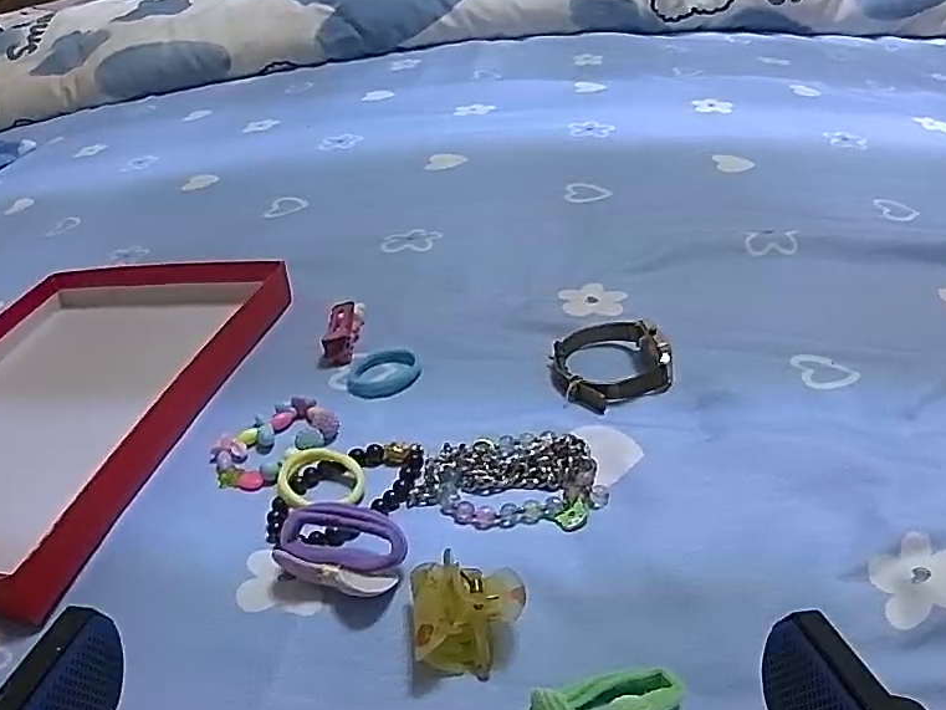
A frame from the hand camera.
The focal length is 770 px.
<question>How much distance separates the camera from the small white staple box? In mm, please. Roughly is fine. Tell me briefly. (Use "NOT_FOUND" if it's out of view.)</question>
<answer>NOT_FOUND</answer>
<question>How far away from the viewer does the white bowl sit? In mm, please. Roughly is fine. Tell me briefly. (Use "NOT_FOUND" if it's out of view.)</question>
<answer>NOT_FOUND</answer>
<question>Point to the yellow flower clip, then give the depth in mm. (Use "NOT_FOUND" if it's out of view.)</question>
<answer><460, 614>, 248 mm</answer>
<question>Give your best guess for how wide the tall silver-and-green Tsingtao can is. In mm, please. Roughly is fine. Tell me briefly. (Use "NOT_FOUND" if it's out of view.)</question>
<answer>NOT_FOUND</answer>
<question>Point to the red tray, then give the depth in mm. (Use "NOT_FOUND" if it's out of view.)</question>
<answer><174, 396>, 365 mm</answer>
